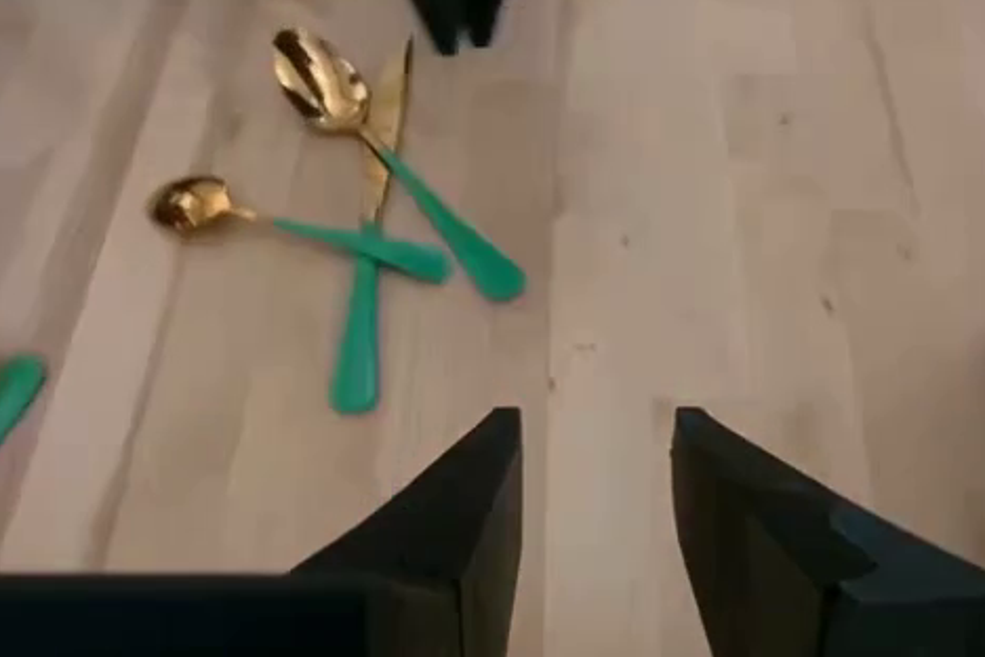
[INFO] the teal handle located at [17, 382] distance (gripper tips) (centimeters): 33.3
[INFO] delta to the teal-handled spoon located at [318, 76] (gripper frame) (centimeters; positive means right and down and forward): [-12.7, -5.1, 30.0]
[INFO] the green handle located at [495, 274] lateral side vs the fingertips: left
[INFO] fingers to the green handle located at [495, 274] forward along the gripper's pointing direction (centimeters): 23.0
